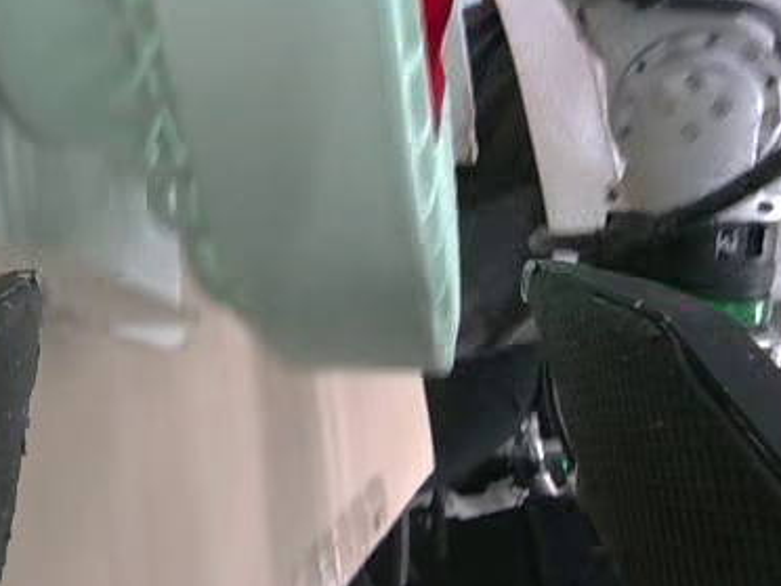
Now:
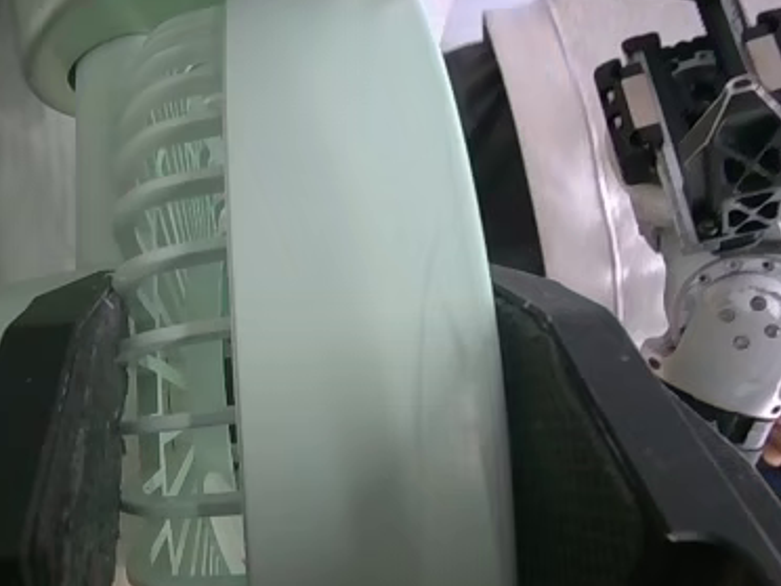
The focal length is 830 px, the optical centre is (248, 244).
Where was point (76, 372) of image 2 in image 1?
on the gripper
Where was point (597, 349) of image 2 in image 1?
on the gripper
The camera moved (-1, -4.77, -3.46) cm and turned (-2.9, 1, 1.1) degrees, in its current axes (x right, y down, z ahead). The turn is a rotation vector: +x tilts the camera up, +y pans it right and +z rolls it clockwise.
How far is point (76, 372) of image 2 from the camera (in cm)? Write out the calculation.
Same point in image 1: it moves with the camera, so can't triangulate
Estimated depth: about 7.1 cm
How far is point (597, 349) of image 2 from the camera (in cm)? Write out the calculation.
Same point in image 1: it moves with the camera, so can't triangulate
Estimated depth: about 6.9 cm
